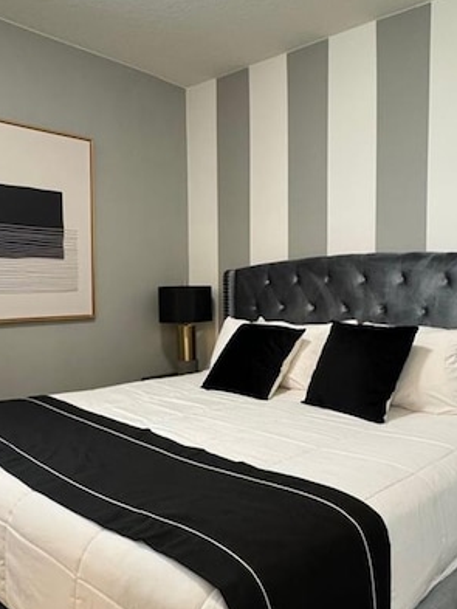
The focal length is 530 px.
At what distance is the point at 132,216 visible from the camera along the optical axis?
3.83 meters

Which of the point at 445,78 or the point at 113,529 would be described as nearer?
the point at 113,529

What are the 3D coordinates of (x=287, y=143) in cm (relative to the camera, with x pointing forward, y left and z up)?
(352, -41, 106)

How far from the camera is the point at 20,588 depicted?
132 cm

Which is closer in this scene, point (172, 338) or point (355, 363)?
point (355, 363)

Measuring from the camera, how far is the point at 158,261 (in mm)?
4020

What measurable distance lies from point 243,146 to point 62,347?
1.86 metres

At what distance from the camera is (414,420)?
83.4 inches

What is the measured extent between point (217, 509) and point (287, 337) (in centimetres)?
161

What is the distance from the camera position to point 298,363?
2761 mm

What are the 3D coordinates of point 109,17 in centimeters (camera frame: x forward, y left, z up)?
(312, 66, 162)

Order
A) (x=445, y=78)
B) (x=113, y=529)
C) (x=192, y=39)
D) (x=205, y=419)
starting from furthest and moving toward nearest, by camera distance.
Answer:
(x=192, y=39) > (x=445, y=78) > (x=205, y=419) > (x=113, y=529)

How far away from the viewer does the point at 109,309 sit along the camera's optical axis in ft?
12.2

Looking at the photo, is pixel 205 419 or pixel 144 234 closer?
pixel 205 419

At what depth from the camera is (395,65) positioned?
9.76ft

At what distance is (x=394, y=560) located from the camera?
124 centimetres

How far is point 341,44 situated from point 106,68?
5.14 feet

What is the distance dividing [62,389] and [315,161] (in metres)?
2.20

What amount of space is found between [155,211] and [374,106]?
172 cm

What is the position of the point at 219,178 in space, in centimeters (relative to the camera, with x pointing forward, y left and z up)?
(397, 5, 92)

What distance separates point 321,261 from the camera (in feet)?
10.6

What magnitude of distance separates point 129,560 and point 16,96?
295 cm

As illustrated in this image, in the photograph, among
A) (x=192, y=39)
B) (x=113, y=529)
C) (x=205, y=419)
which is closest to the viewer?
(x=113, y=529)
